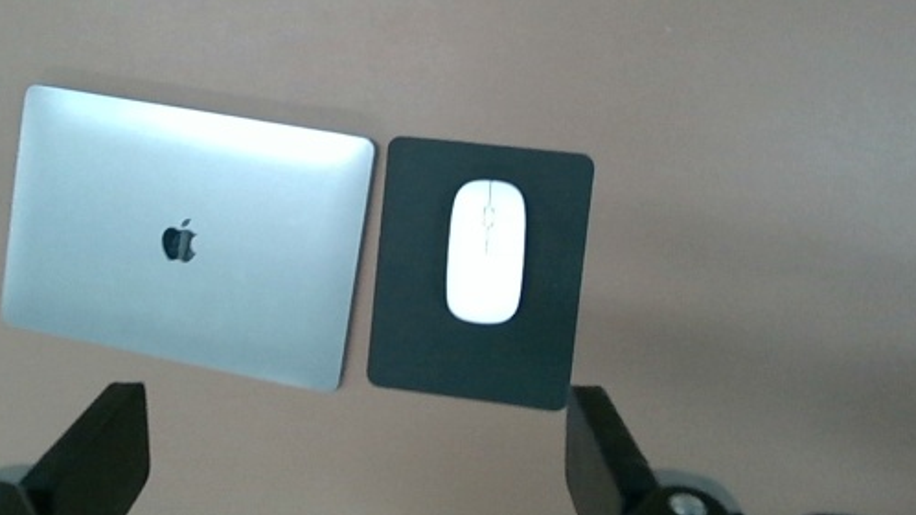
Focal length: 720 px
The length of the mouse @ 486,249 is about 11.2 centimeters.
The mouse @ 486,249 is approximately 5.8 centimeters in width.
